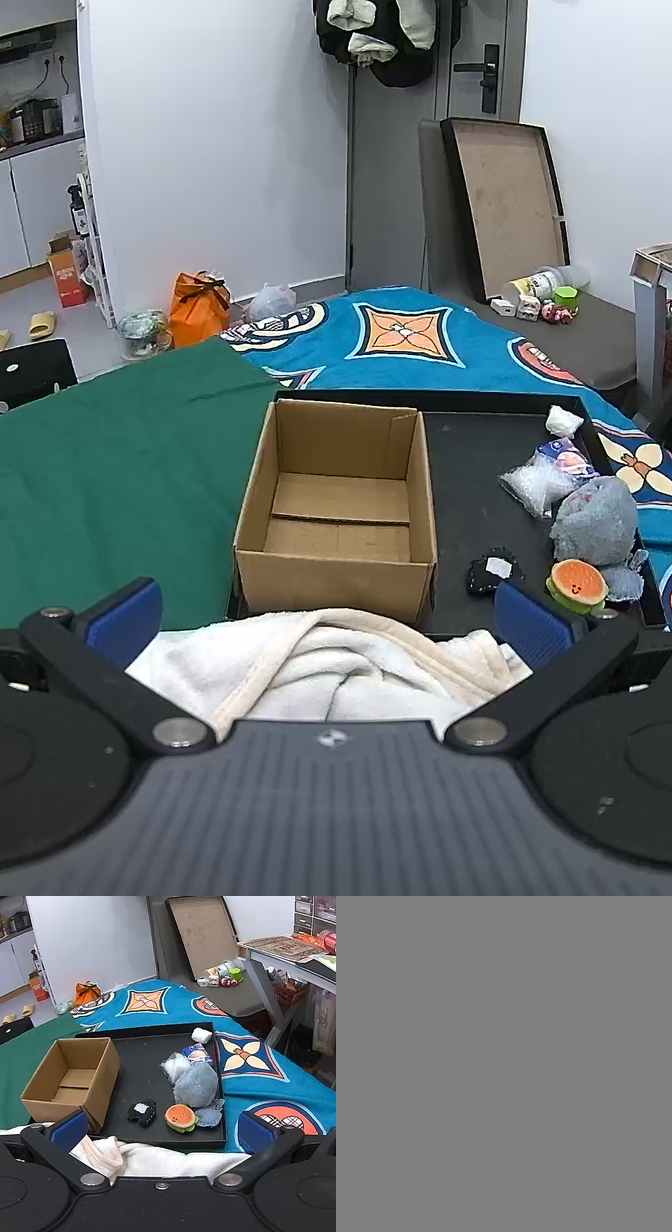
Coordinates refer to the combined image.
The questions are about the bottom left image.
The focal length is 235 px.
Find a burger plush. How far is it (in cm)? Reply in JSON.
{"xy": [181, 1117], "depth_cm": 41.9}
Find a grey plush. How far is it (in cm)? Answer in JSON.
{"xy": [197, 1082], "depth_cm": 42.2}
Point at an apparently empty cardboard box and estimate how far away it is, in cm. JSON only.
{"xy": [75, 1082], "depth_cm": 54.2}
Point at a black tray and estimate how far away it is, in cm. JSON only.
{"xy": [146, 1064], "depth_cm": 57.7}
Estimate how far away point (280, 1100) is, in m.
0.439
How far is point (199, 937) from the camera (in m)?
0.993
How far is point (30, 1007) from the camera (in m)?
1.955
